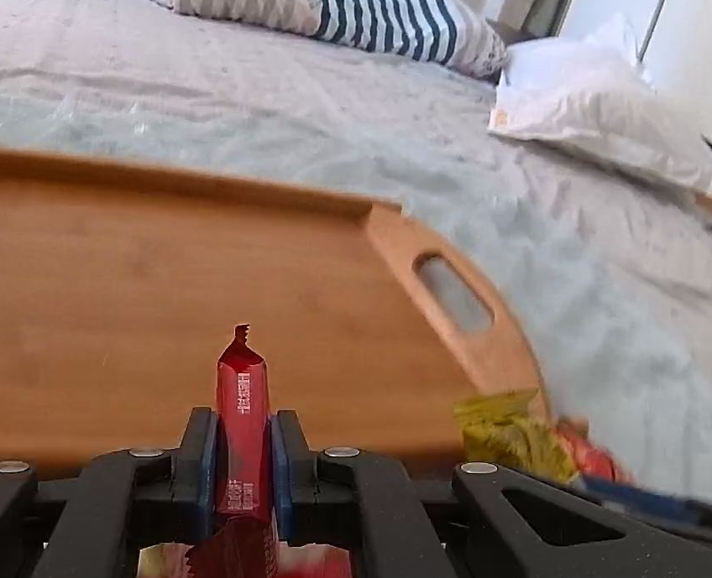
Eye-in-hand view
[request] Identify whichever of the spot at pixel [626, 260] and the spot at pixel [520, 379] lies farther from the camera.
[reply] spot at pixel [626, 260]
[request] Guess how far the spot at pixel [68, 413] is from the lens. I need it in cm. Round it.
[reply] 23
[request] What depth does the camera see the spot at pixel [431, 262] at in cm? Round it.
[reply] 47
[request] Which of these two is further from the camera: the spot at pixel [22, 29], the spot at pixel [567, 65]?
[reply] spot at pixel [567, 65]
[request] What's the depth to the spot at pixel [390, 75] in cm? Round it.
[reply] 118
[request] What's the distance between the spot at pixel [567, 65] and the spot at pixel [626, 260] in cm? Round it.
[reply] 71
